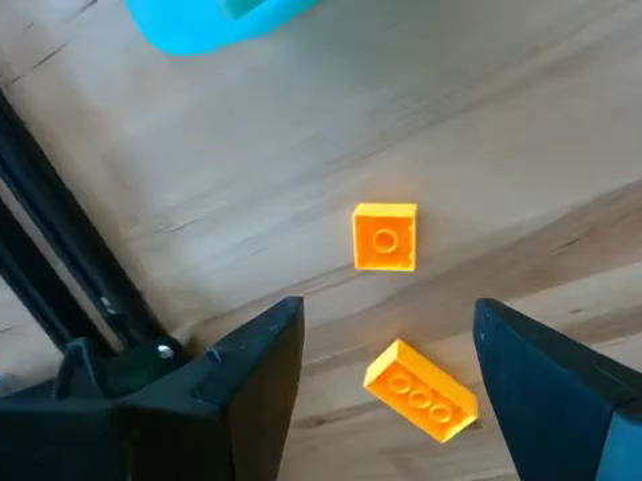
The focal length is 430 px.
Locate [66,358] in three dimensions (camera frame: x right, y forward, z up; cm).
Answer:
(-18.0, 32.0, -8.4)

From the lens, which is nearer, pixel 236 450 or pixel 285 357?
pixel 236 450

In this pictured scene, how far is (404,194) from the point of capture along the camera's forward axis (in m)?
0.24

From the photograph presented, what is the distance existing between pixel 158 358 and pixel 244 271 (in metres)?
0.09

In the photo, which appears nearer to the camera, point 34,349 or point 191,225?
point 191,225

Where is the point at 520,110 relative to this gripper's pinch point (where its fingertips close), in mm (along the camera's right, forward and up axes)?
(79, 97, 84)

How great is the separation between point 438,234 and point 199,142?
14.7cm

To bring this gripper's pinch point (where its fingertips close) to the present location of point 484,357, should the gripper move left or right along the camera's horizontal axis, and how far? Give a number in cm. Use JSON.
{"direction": "right", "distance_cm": 1.8}

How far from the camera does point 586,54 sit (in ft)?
0.62

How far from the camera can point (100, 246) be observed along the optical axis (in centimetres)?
30.3

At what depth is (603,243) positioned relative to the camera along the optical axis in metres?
0.22

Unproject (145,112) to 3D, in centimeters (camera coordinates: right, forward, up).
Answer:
(-10.2, 26.1, 7.4)

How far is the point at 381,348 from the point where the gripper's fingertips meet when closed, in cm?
18.1

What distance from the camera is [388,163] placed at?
233 millimetres

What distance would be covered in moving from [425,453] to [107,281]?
253 millimetres

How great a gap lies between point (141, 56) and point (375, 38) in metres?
0.13

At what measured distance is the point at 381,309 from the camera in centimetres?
27.0

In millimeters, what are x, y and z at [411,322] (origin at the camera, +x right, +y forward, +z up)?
(57, 268, -52)

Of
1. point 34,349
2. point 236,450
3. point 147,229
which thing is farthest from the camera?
point 34,349

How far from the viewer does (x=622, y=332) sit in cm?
23.3

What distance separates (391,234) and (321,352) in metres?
0.11

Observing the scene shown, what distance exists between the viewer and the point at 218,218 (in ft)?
0.91

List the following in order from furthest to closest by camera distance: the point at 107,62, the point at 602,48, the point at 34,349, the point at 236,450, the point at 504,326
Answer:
1. the point at 34,349
2. the point at 107,62
3. the point at 602,48
4. the point at 504,326
5. the point at 236,450

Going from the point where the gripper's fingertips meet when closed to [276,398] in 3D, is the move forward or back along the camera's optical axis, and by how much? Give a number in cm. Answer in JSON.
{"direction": "back", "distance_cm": 2.6}

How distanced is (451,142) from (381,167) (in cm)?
3.9

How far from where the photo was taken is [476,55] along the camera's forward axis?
0.662 feet

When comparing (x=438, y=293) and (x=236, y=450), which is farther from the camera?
(x=438, y=293)
